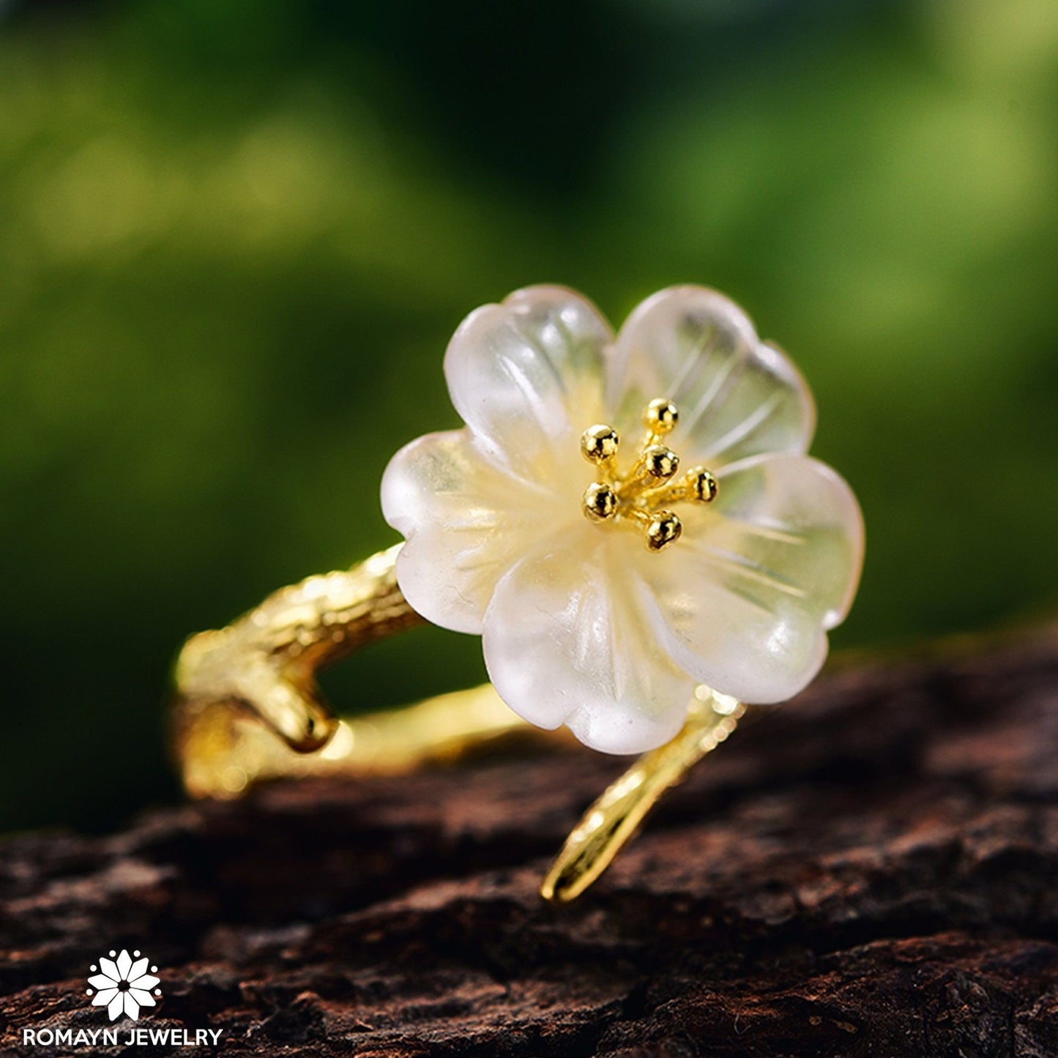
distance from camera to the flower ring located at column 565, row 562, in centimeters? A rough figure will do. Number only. 5
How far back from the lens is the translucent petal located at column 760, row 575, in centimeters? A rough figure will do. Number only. 6
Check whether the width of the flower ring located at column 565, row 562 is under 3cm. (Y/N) Y
